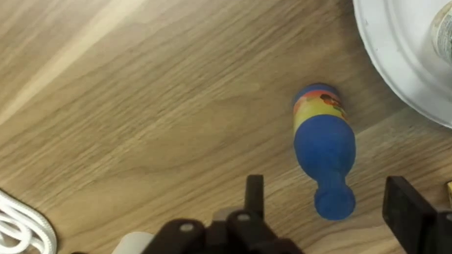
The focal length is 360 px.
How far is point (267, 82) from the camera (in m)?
0.239
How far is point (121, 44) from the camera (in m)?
0.232
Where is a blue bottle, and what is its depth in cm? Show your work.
Location: (323, 147)
Edge pixels: (295, 152), (355, 151)
Apparent size = sqrt((355 - 295)**2 + (152 - 151)**2) = 60 px
Actual size ~ 3.0 cm
Depth = focal length * actual size / apparent size = 360 * 3.0 / 60 = 18.0 cm
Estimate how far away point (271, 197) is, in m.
0.287
